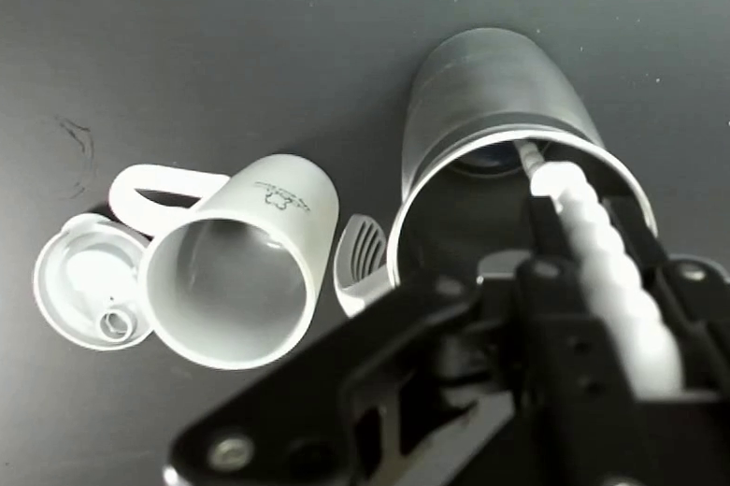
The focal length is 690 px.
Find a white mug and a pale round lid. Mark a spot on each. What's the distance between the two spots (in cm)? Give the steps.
White mug: at (232, 267), depth ≈ 41.1 cm
Pale round lid: at (86, 264), depth ≈ 45.0 cm
Offset across the image ≈ 10.9 cm
Depth offset = 45.0 − 41.1 = 3.9 cm
Straight-line distance = √(offset across the image² + depth offset²) = √(10.9² + 3.9²) = 11.6 cm
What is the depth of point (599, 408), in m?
0.084
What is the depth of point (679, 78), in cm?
43.1
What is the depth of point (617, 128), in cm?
44.1
